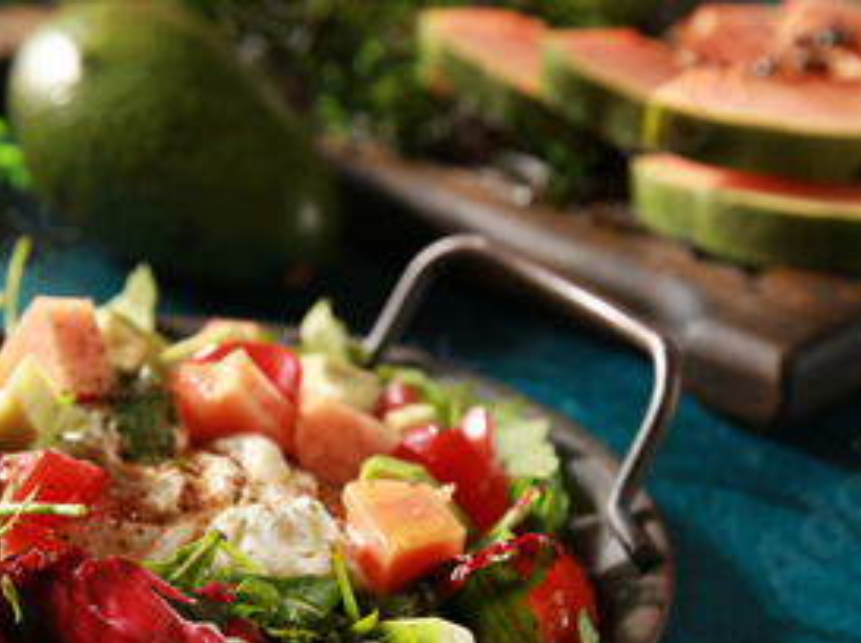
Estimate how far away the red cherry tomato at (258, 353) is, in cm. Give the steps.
Opposite edges: (194, 357), (297, 397)
Actual size ≈ 2.3 cm
Apparent size = √((297 − 194)² + (397 − 357)²) = 110 px
Focal length ≈ 2620 px
Distance from the camera = focal length × actual size ÷ apparent size = 2620 × 2.3 ÷ 110 = 54.8 cm
